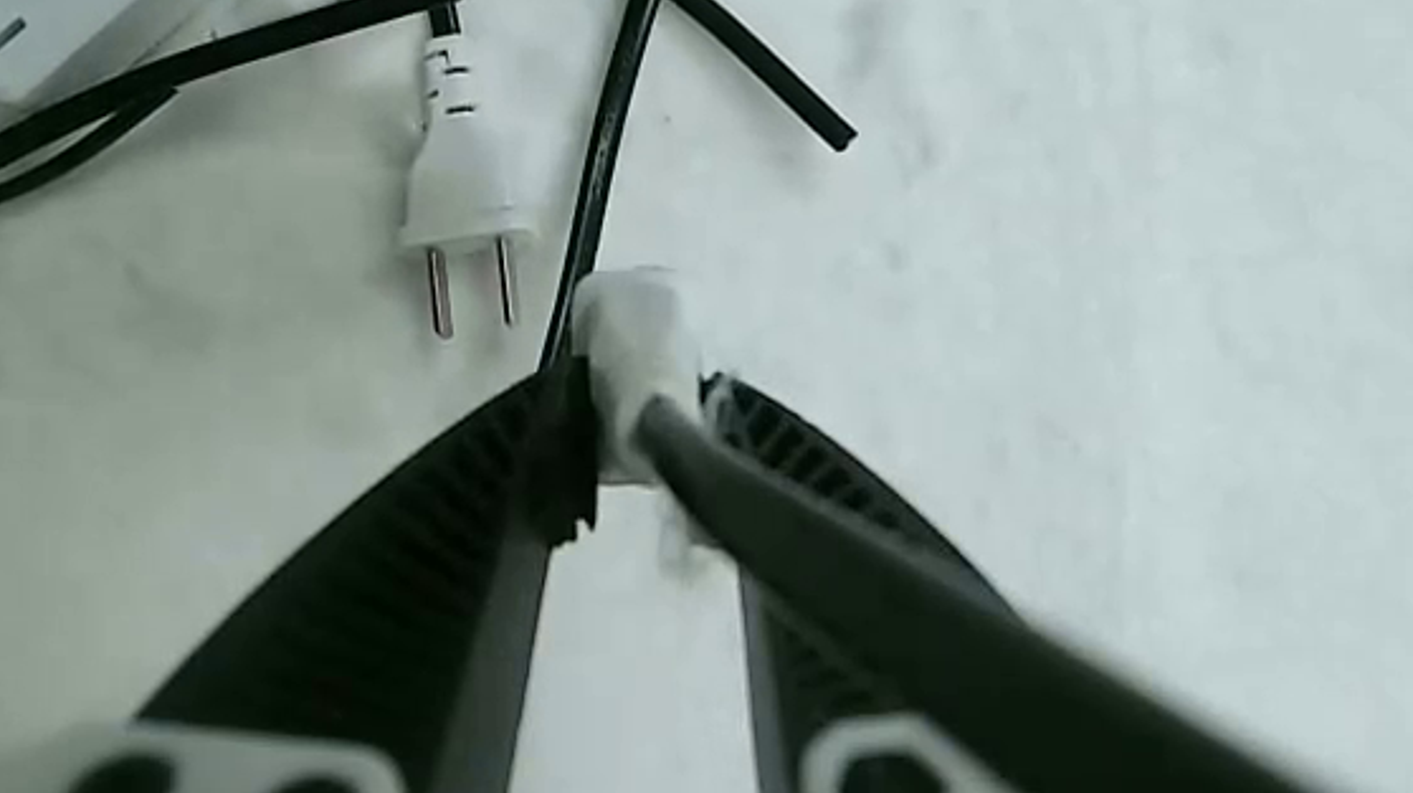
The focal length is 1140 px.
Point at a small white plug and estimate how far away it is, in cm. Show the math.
Location: (464, 211)
Edges: (409, 206), (506, 170)
Apparent span = √((506 − 409)² + (206 − 170)²) = 103 px
True span ≈ 1.8 cm
Distance = focal length × true span ÷ apparent span = 1140 × 1.8 ÷ 103 = 19.9 cm
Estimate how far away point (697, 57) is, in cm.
20.6
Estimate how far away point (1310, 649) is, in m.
0.201
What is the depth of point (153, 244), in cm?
20.6
